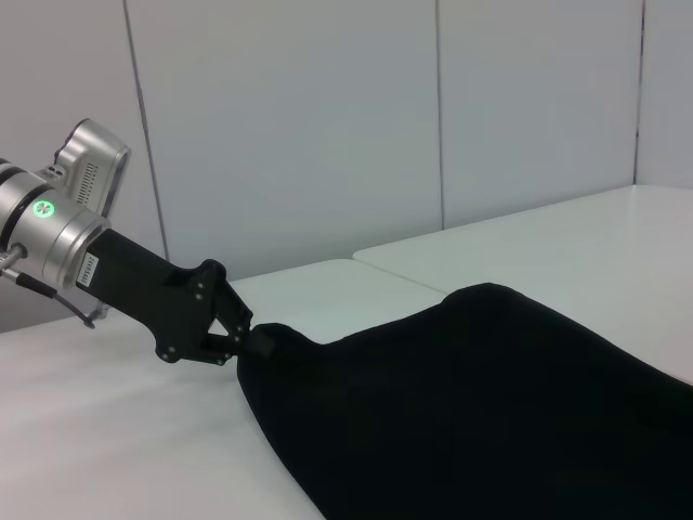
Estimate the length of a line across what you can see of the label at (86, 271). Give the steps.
Physical size ~ 2.1 cm
Opposite edges: (82, 284), (93, 255)
Size in the image = sqrt((93 - 82)**2 + (284 - 255)**2) = 31 px
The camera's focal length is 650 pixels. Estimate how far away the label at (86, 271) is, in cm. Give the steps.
Depth = focal length * physical size / size in the image = 650 * 2.1 / 31 = 44.0 cm
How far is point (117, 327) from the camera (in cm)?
65.2
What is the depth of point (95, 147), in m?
0.53
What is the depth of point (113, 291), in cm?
45.8
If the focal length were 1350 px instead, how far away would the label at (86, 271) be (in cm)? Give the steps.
Depth = focal length * physical size / size in the image = 1350 * 2.1 / 31 = 91.5 cm
